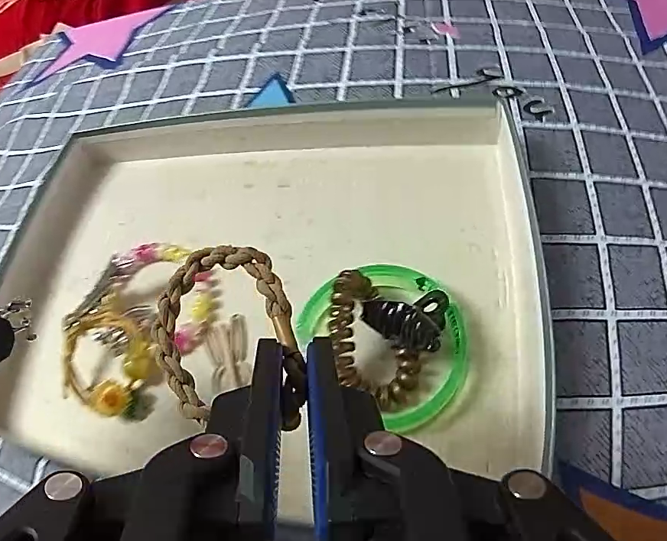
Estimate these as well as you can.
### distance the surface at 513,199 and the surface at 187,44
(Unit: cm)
32.4

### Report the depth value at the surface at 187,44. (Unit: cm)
38.3

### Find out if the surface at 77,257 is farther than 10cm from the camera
Yes.

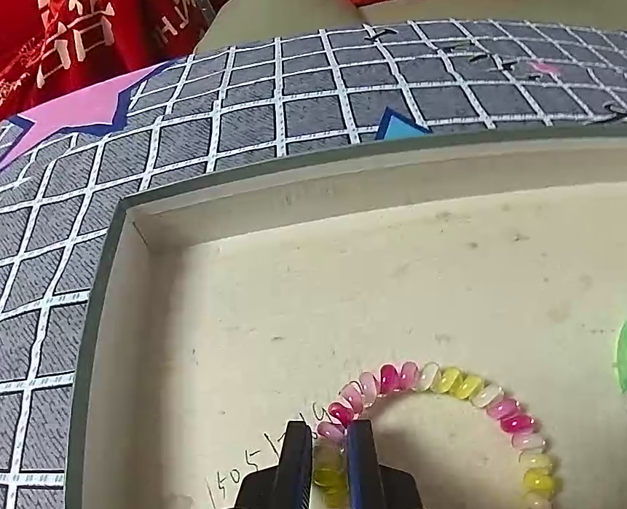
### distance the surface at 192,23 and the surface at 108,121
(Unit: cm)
49.2

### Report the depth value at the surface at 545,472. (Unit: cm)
10.7

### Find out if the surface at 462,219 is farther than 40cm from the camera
No.

